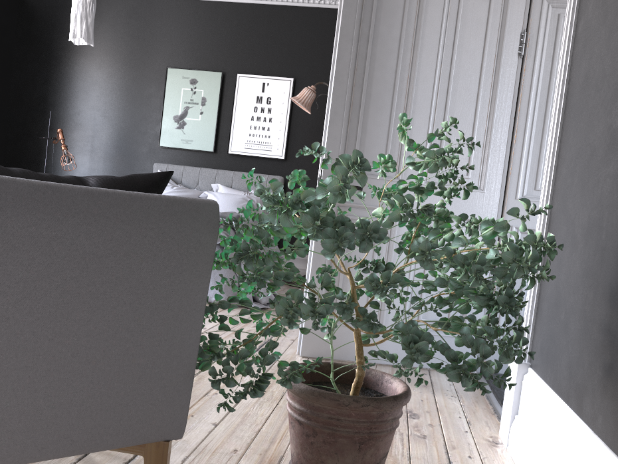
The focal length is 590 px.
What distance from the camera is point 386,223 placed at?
1.23 m

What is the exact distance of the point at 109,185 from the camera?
1286mm

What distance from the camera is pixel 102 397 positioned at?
45.3 inches

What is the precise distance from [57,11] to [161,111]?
209 cm

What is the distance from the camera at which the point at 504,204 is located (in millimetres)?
3479

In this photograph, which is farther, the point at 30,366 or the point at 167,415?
the point at 167,415

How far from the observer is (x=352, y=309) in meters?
1.54

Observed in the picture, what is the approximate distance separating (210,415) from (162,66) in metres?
6.68

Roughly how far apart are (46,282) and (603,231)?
1.44 metres

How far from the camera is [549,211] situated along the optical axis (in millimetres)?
2268

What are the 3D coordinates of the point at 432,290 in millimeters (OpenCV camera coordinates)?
(296, 139, 1411)

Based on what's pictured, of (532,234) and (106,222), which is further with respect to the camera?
(532,234)

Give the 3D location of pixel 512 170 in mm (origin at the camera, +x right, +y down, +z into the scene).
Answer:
(1188, -358, 3469)

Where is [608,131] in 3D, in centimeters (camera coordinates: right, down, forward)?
(87, -29, 174)

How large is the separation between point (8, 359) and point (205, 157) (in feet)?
23.2

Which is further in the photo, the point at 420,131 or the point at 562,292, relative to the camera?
the point at 420,131

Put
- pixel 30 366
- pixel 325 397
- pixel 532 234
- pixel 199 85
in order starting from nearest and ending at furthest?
pixel 30 366 < pixel 532 234 < pixel 325 397 < pixel 199 85

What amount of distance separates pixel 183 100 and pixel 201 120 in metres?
0.37

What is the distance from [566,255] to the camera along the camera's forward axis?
78.1 inches

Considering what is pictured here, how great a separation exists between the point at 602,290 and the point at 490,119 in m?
2.01

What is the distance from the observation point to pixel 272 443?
6.66 ft

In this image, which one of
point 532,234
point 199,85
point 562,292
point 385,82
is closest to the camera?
point 532,234

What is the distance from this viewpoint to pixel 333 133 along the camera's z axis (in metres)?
3.32
